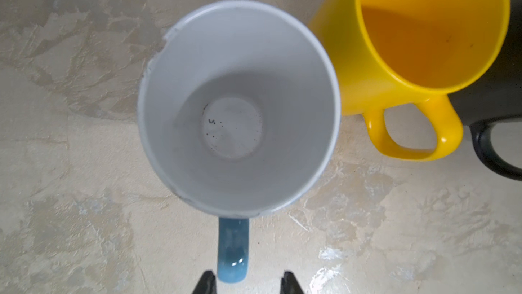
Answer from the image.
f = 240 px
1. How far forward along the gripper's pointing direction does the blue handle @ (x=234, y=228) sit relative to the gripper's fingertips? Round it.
around 0.02 metres
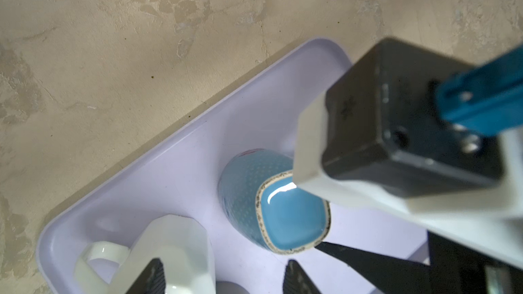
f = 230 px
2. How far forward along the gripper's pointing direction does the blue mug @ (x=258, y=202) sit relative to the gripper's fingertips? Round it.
around 0.06 metres
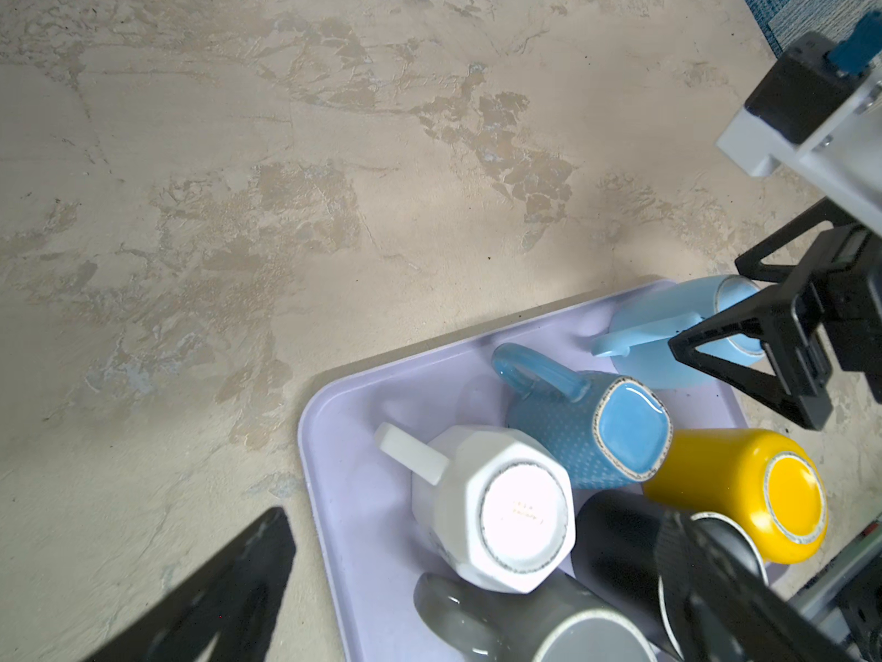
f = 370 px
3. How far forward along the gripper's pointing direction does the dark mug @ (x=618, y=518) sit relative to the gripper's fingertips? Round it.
around 0.11 metres
